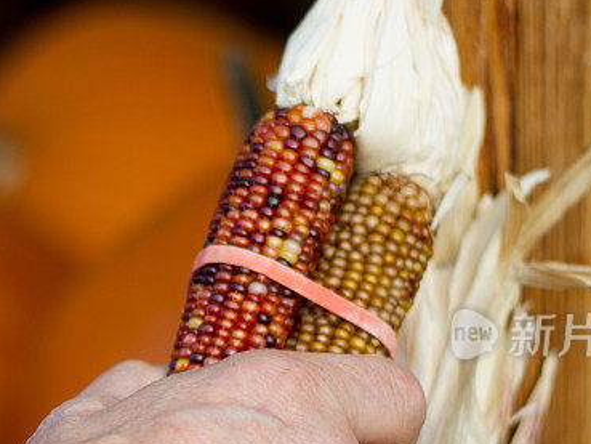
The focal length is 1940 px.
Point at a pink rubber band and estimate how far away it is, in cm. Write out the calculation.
Position in the image: (300, 289)
Endpoints: (209, 246), (394, 334)
Apparent size = sqrt((394 - 209)^2 + (334 - 246)^2) = 205 px
Actual size: about 6.6 cm
Distance from the camera = focal length * actual size / apparent size = 1940 * 6.6 / 205 = 62.5 cm
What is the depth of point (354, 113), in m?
0.633
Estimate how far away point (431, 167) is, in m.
0.648
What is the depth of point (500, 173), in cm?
68.5
